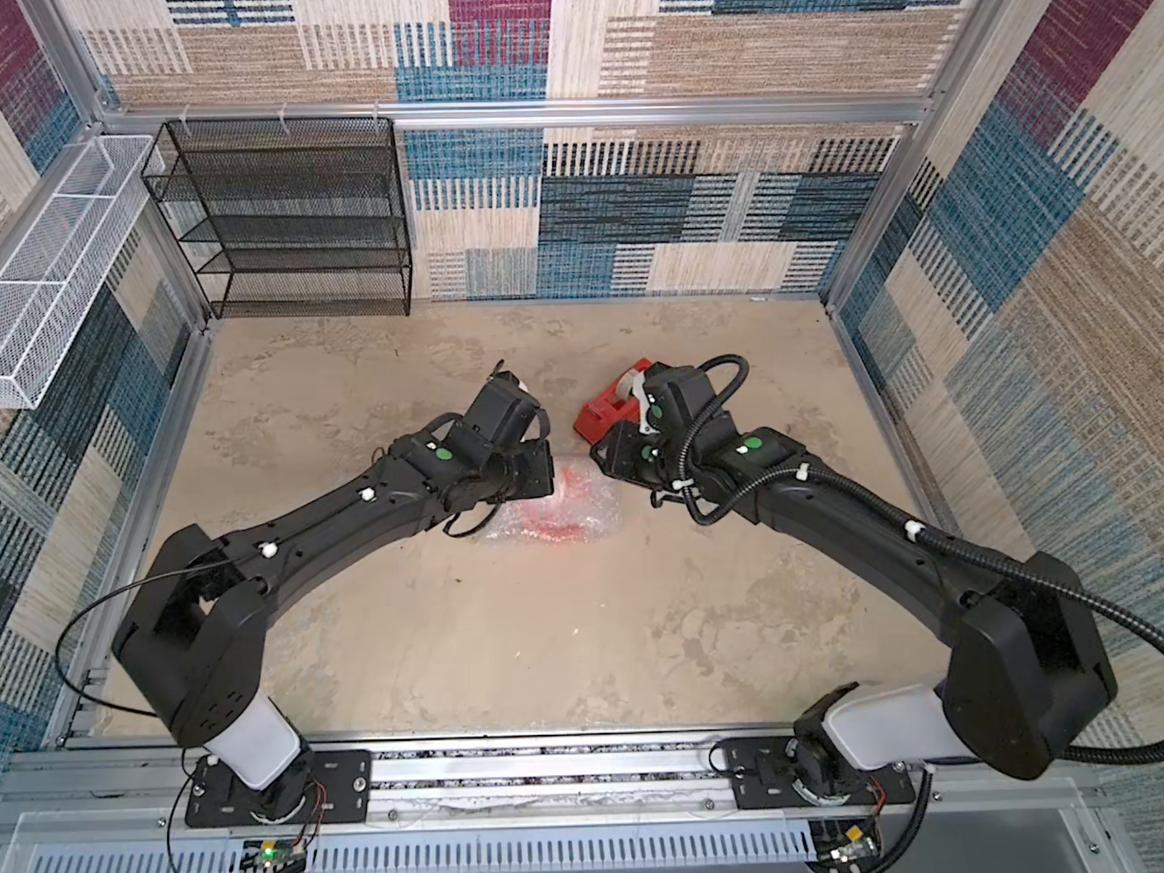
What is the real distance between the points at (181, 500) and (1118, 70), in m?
1.276
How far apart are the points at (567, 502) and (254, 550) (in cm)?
52.4
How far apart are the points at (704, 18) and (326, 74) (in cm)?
51.4
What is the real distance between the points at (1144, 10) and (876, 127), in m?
0.355
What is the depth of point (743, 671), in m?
0.830
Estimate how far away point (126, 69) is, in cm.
91.2
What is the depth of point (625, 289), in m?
1.264
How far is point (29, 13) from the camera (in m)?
0.820
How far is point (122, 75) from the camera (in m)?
0.914
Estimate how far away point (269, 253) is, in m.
1.167
